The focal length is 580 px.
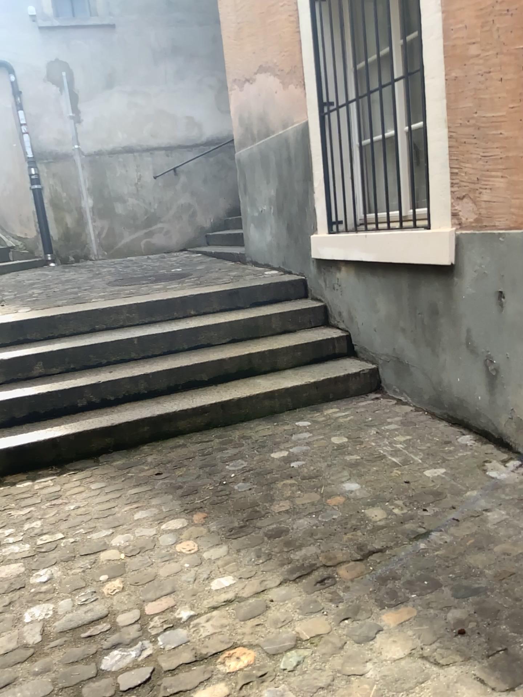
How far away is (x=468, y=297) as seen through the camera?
99.4 inches

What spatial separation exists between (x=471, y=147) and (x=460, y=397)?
111 centimetres

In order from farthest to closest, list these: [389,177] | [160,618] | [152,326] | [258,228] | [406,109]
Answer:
[258,228], [152,326], [389,177], [406,109], [160,618]

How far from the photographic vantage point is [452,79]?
238 centimetres

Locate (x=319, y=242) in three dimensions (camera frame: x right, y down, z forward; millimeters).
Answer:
(365, -615, 3605)

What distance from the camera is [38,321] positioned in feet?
12.0

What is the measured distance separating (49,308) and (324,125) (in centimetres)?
216

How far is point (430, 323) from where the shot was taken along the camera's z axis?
2834mm

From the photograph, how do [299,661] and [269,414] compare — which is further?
[269,414]

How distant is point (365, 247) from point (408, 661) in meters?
2.18

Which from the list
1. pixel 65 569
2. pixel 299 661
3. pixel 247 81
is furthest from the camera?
pixel 247 81

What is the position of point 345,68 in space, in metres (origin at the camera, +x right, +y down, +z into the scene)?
(0.53, -1.69, 3.57)

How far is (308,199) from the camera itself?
153 inches

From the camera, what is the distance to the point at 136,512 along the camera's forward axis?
2266mm

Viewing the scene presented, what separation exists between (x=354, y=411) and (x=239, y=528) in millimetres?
1244

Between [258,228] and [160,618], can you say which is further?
[258,228]

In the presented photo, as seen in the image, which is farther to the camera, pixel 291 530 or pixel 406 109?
pixel 406 109

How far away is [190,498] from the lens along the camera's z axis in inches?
92.2

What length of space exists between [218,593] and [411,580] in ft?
1.86

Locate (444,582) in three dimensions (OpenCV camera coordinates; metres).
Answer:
(0.52, 0.69, 1.65)

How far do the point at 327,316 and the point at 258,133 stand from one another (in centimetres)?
160

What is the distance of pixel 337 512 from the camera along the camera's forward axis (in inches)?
83.1

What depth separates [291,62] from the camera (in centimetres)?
402
